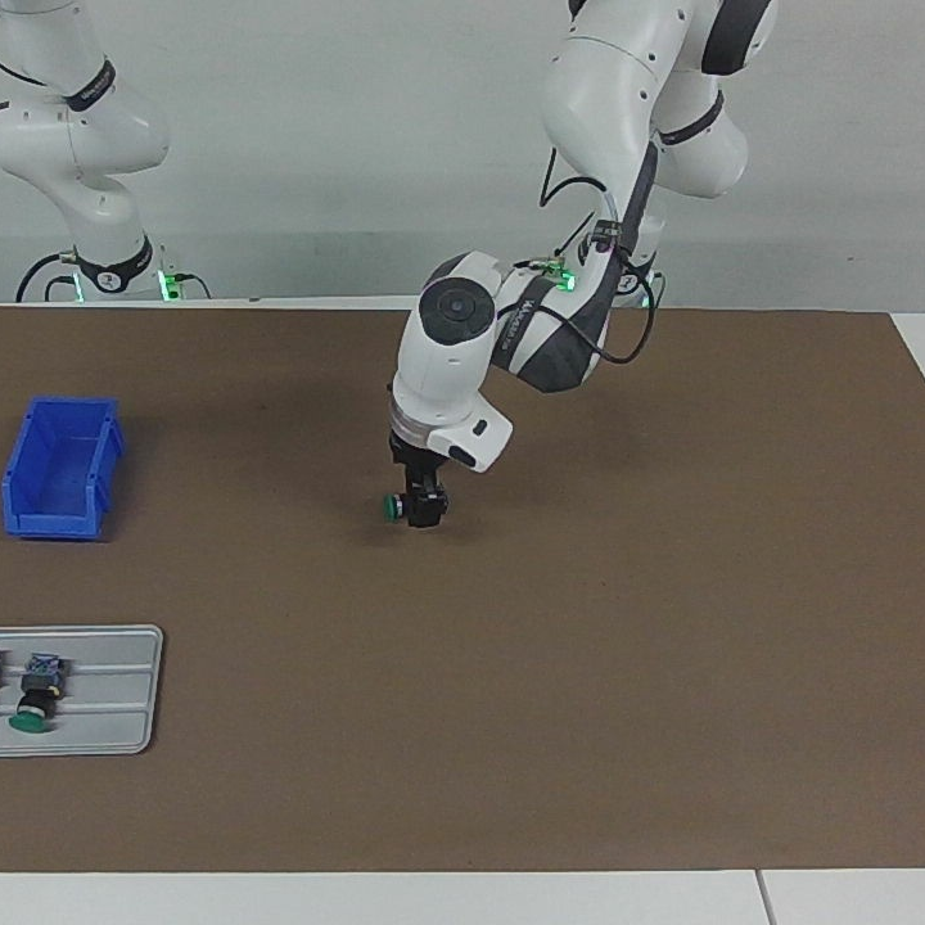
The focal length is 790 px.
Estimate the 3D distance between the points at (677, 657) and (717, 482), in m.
0.271
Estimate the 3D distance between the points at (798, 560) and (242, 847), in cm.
74.8
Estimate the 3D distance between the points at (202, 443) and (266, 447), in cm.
8.9
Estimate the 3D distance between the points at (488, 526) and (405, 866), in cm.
41.6
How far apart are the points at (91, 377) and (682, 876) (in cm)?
97.0
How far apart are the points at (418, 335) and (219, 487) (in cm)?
43.6
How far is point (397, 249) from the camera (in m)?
1.937
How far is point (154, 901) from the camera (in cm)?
76.7
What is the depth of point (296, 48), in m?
1.518
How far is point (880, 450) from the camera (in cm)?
110.8
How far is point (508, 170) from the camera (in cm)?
176.4
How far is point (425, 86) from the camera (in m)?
1.601
